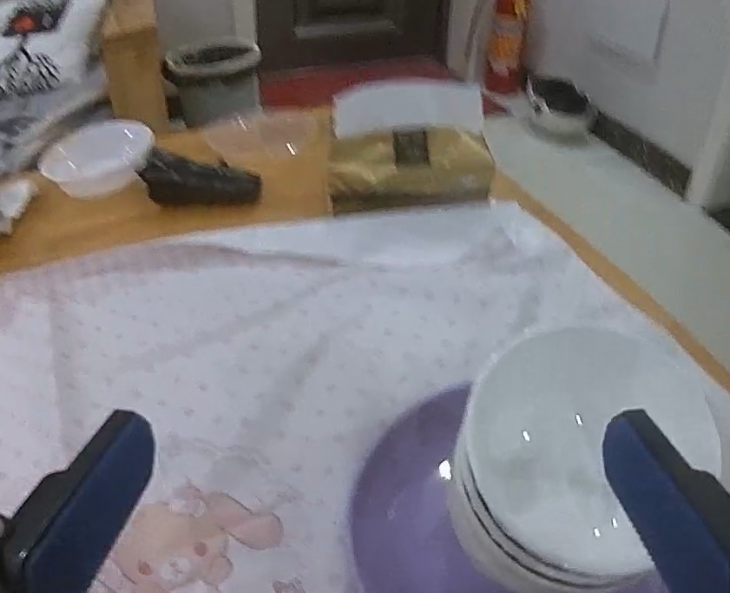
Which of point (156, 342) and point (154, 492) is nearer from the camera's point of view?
point (154, 492)

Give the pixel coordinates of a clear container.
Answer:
[96, 158]

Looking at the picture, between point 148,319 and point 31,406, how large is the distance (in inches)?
4.80

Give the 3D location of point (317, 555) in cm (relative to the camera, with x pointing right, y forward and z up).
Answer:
(-2.7, 27.5, -14.6)

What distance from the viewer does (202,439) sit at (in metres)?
0.329

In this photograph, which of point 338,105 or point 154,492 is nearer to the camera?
point 154,492

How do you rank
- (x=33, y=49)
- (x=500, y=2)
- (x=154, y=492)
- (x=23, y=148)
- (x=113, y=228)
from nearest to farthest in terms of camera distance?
(x=154, y=492) < (x=113, y=228) < (x=23, y=148) < (x=33, y=49) < (x=500, y=2)

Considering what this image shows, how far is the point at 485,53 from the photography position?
1986mm

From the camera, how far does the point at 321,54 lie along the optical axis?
2053mm

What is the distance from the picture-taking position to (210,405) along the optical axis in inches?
13.79

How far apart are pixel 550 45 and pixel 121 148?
1790mm

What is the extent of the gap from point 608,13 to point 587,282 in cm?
156.4

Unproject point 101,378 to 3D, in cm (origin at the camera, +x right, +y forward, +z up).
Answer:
(-19.7, 36.0, -6.3)

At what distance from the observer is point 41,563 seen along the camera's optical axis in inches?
2.61

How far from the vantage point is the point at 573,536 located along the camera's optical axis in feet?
0.699

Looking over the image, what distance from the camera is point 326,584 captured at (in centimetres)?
26.1

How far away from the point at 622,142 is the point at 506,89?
0.573 m

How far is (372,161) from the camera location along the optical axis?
1.587 feet

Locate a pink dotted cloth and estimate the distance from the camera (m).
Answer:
(174, 366), 0.374 m
